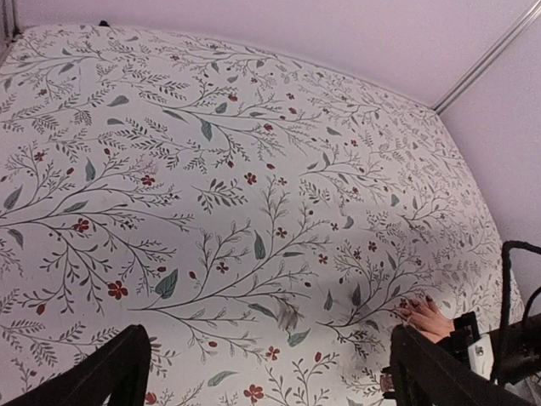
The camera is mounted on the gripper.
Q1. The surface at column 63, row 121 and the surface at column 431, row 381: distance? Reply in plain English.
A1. I'd say 16.1 inches.

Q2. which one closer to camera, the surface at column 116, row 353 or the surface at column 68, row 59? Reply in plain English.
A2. That would be the surface at column 116, row 353.

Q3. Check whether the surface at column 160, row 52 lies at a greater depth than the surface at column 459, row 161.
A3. Nope

